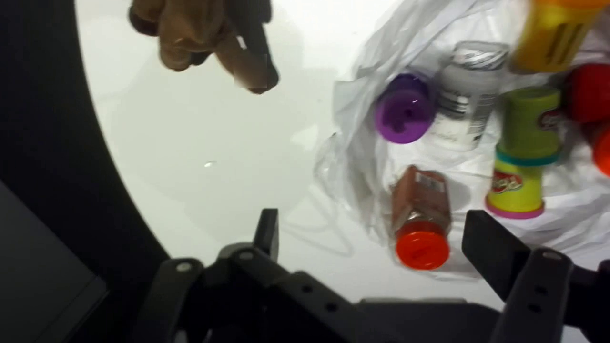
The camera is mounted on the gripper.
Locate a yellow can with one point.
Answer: (517,188)
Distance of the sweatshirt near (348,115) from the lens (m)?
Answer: not in frame
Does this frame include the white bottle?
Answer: yes
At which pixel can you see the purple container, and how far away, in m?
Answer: (403,117), 0.287 m
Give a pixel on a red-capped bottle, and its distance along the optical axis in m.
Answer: (423,216), 0.303 m
